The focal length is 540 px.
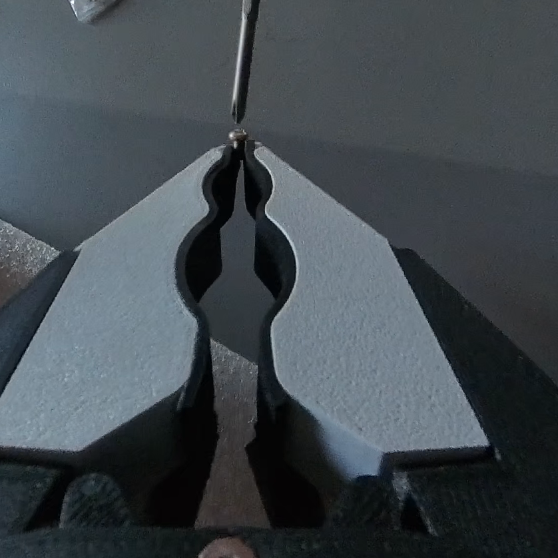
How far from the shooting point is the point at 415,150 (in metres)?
0.170

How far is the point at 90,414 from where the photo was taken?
0.071 m

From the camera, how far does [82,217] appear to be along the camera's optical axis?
18.6cm

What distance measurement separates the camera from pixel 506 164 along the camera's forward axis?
16.6 cm

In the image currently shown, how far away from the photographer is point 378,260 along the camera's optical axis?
0.095 m

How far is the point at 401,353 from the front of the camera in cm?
8.0

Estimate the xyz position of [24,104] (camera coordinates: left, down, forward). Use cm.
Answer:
(10.1, -7.0, 19.6)

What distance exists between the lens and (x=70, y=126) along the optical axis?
192 mm

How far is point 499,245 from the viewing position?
0.535 ft

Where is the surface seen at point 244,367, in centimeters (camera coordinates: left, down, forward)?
(1.1, 2.5, 16.7)

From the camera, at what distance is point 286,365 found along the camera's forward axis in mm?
78
